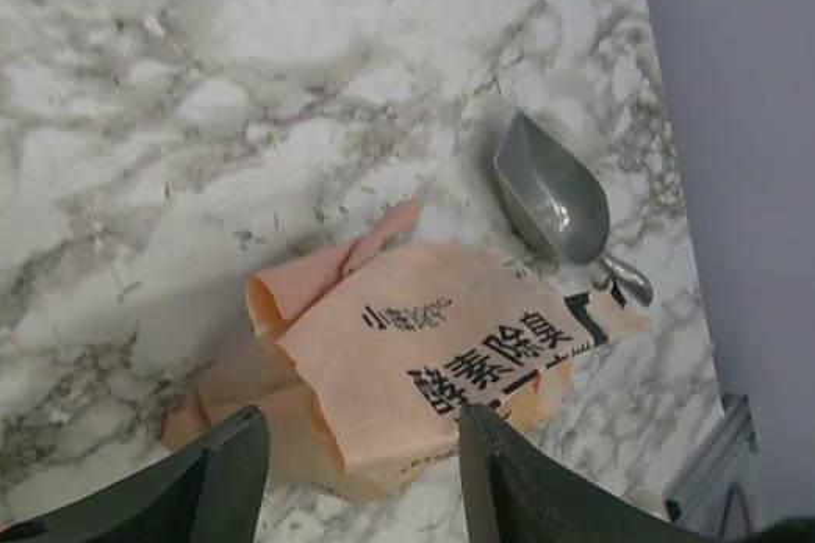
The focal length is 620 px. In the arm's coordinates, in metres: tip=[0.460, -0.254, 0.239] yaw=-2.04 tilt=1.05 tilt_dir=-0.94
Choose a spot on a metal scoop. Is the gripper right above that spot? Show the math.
Metal scoop: pixel (554, 199)
Where the gripper would land: (117, 380)
Gap right in the image: about 0.352 m
Gap up in the image: about 0.142 m
Image right, in the arm's axes = (cos(yaw), sin(yaw)) = (cos(-2.04), sin(-2.04)) = (-0.452, -0.892)
Image up, in the arm's axes = (-sin(yaw), cos(yaw)) = (0.892, -0.452)
Move = gap right * image right + gap up * image up = 0.352 * (-0.452, -0.892) + 0.142 * (0.892, -0.452) = (-0.032, -0.378) m
New position = tip + move = (0.460, -0.254) + (-0.032, -0.378) = (0.428, -0.632) m
Length of the move = sqrt((-0.032)^2 + (-0.378)^2) = 0.379 m
Lined up (within 0.02 m)? 0.379 >= 0.02, so no
